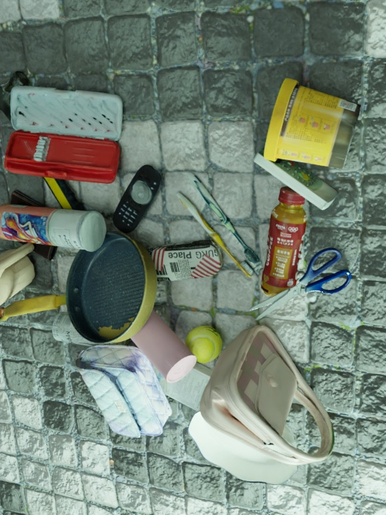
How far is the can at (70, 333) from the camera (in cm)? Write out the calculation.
Edge pixels: (60, 312), (92, 345)
Real span ≈ 8.8 cm
Span in pixels = √((92 − 60)² + (345 − 312)²) = 46 px
Focal length ≈ 660 px
Distance from the camera = focal length × real span / span in pixels = 660 × 8.8 / 46 = 126.3 cm
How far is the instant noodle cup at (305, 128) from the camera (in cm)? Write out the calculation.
Edge pixels: (294, 79), (271, 161)
Real span ≈ 12.2 cm
Span in pixels = √((294 − 271)² + (161 − 79)²) = 85 px
Distance from the camera = focal length × real span / span in pixels = 660 × 12.2 / 85 = 94.7 cm
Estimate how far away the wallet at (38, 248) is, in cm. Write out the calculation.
Edge pixels: (16, 189), (51, 260)
Real span ≈ 15.2 cm
Span in pixels = √((51 − 16)² + (260 − 189)²) = 79 px
Distance from the camera = focal length × real span / span in pixels = 660 × 15.2 / 79 = 127.0 cm
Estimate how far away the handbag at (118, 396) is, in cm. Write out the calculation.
Edge pixels: (102, 345), (153, 436)
Real span ≈ 19.5 cm
Span in pixels = √((153 − 102)² + (436 − 345)²) = 104 px
Distance from the camera = focal length × real span / span in pixels = 660 × 19.5 / 104 = 123.8 cm
